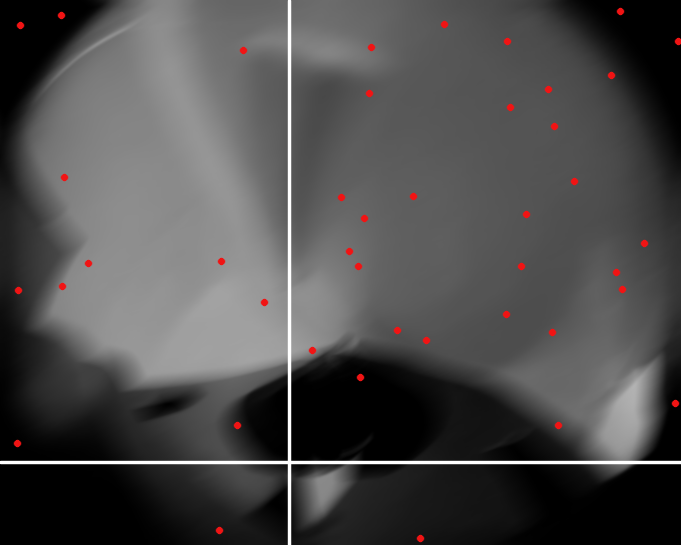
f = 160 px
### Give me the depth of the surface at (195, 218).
The depth is 11.2 cm.

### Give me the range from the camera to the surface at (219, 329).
Approximately 10.9 cm.

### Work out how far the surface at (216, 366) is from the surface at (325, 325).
The distance is about 9.9 cm.

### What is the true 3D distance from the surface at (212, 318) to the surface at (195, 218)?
About 9.0 cm, straight-line.

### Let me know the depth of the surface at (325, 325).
About 13.7 cm from the camera.

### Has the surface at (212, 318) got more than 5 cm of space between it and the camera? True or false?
true

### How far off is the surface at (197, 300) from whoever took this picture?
It's 10.7 cm away.

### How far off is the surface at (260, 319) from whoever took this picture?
It's about 12.1 cm away.

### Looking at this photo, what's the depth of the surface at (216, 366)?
Close to 10.0 cm.

